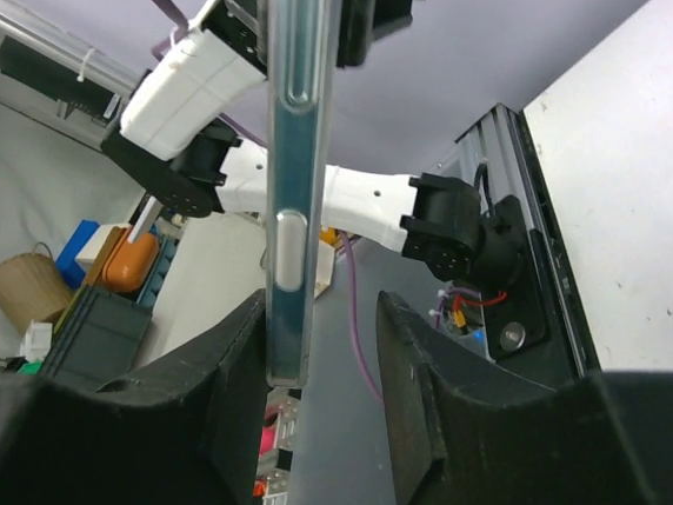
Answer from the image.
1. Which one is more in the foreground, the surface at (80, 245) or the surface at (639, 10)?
the surface at (639, 10)
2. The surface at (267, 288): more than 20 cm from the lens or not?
no
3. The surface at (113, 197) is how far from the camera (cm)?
280 cm
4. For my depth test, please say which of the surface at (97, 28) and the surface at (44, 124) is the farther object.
the surface at (44, 124)
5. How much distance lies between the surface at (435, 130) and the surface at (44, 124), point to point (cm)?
279 cm
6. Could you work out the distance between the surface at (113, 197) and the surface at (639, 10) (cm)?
285 cm
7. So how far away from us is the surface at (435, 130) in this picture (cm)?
73 cm
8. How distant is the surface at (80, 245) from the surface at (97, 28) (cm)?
210 cm
